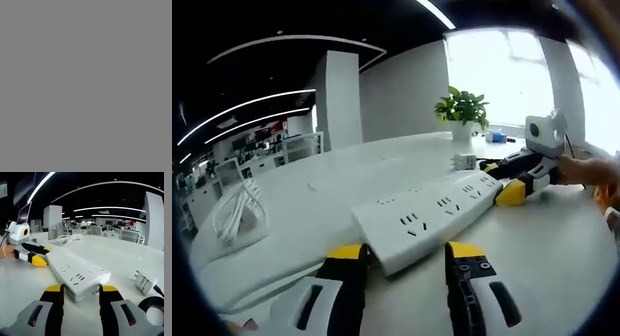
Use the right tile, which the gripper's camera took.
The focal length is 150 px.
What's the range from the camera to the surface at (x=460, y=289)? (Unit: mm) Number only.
51
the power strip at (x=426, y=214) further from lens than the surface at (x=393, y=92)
No.
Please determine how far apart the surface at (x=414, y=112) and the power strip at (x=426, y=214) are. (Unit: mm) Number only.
2517
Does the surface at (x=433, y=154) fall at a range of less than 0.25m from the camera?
No.
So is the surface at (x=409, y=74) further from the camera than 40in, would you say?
Yes.
